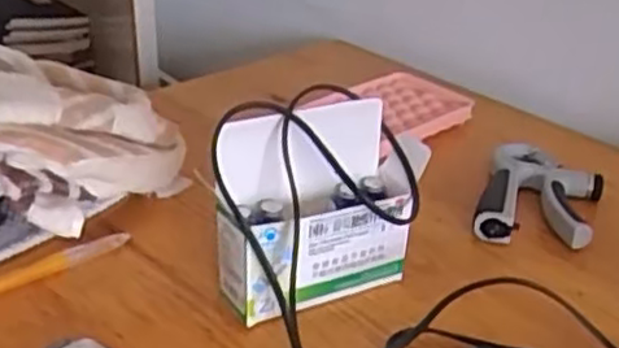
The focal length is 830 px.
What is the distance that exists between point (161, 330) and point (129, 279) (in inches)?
2.44

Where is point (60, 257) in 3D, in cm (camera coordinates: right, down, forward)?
(-16.3, 5.6, 56.8)

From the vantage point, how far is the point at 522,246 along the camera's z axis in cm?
60.7

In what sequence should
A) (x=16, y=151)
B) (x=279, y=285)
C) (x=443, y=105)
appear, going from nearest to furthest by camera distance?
(x=279, y=285), (x=16, y=151), (x=443, y=105)

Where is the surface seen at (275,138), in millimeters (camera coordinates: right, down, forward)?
(-20, -21, 512)

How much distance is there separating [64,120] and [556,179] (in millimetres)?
382

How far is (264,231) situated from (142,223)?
6.74 inches

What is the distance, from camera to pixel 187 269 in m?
0.571

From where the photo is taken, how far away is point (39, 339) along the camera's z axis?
1.638 feet

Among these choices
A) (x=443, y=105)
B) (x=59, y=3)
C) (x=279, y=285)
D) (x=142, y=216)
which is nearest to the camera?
(x=279, y=285)

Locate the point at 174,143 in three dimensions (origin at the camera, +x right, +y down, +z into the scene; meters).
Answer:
(-0.101, -0.023, 0.648)

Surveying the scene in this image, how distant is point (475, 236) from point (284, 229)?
18.3cm

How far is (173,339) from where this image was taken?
507 millimetres

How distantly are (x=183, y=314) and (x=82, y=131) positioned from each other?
14.8 centimetres

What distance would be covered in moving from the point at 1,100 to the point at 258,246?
19.9cm

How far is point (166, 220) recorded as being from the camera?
64.2cm

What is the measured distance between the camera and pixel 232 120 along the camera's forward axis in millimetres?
501

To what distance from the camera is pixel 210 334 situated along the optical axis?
0.511m

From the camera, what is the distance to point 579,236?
0.601 metres

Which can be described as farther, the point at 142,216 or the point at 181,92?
the point at 181,92

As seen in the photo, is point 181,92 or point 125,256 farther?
point 181,92

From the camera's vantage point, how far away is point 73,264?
565mm
